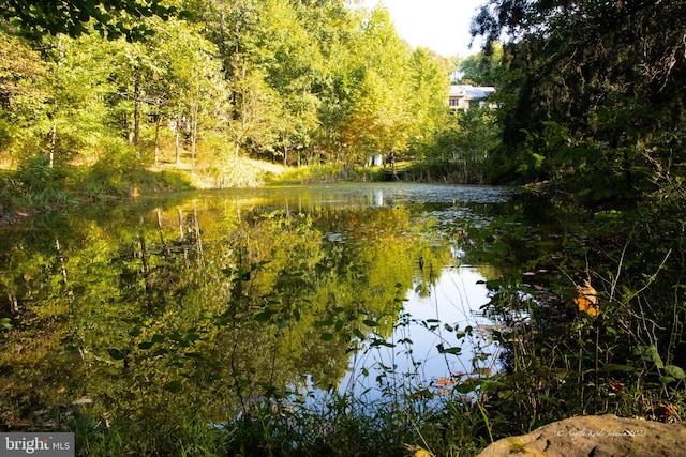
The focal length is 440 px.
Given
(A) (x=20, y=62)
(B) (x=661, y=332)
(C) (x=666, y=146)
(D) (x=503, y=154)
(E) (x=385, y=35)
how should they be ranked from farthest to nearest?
(E) (x=385, y=35)
(D) (x=503, y=154)
(A) (x=20, y=62)
(C) (x=666, y=146)
(B) (x=661, y=332)

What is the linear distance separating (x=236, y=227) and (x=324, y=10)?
36.2 m

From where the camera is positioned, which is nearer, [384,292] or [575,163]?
[575,163]

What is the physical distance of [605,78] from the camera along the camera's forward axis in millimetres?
4789

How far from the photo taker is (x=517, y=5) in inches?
202

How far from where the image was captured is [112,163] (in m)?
19.1

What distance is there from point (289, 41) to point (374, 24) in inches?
526

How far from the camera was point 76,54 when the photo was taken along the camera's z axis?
16438 mm

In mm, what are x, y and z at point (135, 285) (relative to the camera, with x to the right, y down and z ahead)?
(-2668, 731, 5680)

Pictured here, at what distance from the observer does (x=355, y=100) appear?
122 feet

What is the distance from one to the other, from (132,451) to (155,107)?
83.8 ft

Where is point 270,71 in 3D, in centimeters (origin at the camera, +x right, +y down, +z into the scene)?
(-574, -1249, 3500)

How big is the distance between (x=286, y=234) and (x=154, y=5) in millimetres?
5478

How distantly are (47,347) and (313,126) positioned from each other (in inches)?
1319

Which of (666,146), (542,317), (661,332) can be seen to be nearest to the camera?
(661,332)

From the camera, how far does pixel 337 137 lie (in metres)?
39.4

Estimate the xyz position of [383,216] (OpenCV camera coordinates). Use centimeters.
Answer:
(111, -32, 1216)

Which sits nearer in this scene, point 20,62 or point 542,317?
point 542,317

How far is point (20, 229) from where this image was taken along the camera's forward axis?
1052cm

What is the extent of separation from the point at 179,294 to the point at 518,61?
5085 mm

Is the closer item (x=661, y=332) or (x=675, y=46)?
(x=661, y=332)

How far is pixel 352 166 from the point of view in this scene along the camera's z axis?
3859cm

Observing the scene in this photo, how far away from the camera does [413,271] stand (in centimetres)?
612
